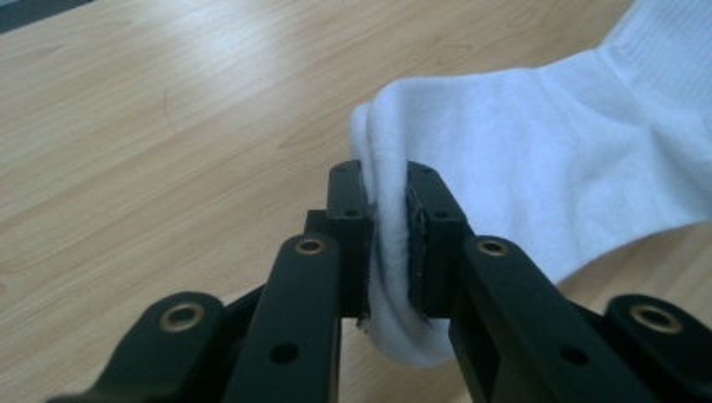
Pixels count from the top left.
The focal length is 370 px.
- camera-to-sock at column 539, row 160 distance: 13 cm
